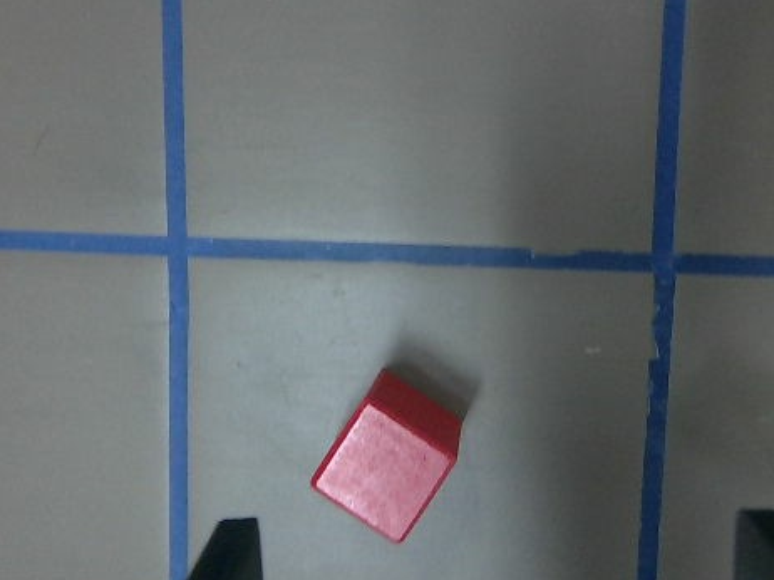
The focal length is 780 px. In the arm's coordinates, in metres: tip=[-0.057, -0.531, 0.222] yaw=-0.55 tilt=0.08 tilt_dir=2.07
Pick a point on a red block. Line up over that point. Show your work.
Red block: pixel (391, 458)
Spot straight below the gripper: (491, 335)
Gap right in the image ≈ -0.044 m
Gap up in the image ≈ -0.045 m
Image right, in the arm's axes = (cos(yaw), sin(yaw)) = (cos(-0.55), sin(-0.55)) = (0.853, -0.523)
Image up, in the arm's axes = (-sin(yaw), cos(yaw)) = (0.523, 0.853)
Move = gap right · image right + gap up · image up = -0.044 · (0.853, -0.523) + (-0.045) · (0.523, 0.853) = (-0.061, -0.015) m
Goal = tip + move = (-0.057, -0.531) + (-0.061, -0.015) = (-0.118, -0.546) m
Length of the move = √((-0.061)² + (-0.015)²) = 0.063 m
Lined up already (within 0.02 m)? 0.063 ≥ 0.02, so no
